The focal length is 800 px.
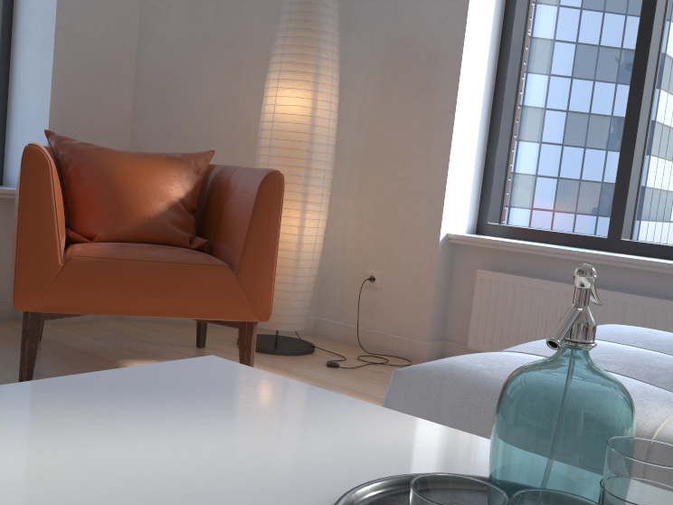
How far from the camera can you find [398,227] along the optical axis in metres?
3.76

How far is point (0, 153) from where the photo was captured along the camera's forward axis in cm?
367

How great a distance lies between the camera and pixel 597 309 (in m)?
3.26

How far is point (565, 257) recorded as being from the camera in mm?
3368

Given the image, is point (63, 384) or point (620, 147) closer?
point (63, 384)

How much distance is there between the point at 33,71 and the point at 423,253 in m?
1.93

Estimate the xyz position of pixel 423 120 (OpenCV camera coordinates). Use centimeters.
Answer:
(39, -60, 369)

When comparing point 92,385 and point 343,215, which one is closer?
point 92,385

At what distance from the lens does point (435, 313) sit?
370 cm

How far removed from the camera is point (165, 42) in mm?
3824

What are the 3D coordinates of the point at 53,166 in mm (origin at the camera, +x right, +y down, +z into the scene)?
(-918, -281, 2573)

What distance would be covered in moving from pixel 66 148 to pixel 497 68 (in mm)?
2023

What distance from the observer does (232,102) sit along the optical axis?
3895 millimetres

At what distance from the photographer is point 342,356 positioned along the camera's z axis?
11.9 feet

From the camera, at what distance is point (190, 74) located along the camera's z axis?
3852 mm

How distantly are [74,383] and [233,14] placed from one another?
10.0 feet

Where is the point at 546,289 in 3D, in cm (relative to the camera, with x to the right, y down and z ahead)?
(87, 15, 338)

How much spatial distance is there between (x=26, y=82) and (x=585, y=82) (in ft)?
8.29

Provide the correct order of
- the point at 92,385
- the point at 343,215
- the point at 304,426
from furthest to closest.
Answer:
the point at 343,215, the point at 92,385, the point at 304,426

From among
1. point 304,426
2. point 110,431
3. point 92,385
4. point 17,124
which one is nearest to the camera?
point 110,431

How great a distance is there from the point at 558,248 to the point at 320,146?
109 cm

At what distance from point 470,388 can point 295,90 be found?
84.7 inches

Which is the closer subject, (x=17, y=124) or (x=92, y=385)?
(x=92, y=385)
